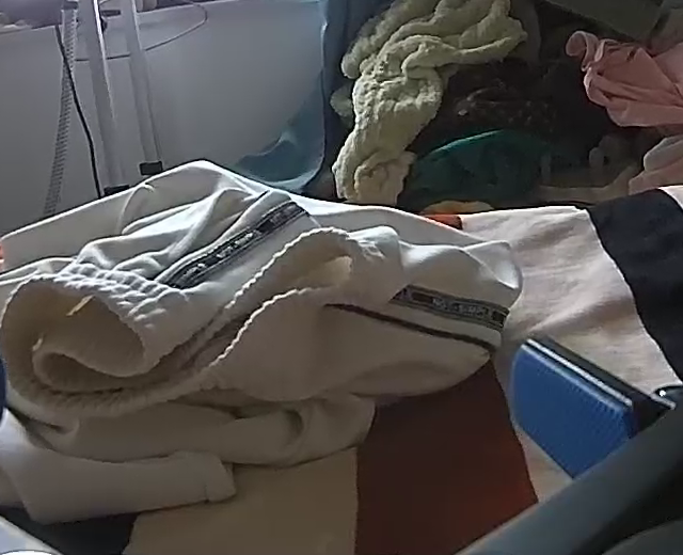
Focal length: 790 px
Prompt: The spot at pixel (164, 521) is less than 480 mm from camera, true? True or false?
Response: true

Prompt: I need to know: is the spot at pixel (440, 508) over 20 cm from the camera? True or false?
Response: true

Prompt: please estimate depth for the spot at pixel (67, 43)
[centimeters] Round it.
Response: 170 cm

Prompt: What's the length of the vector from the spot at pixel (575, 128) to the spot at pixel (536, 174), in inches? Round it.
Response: 5 in

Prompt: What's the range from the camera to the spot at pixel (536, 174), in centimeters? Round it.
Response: 134 cm

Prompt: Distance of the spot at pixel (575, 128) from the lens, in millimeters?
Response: 1372 mm

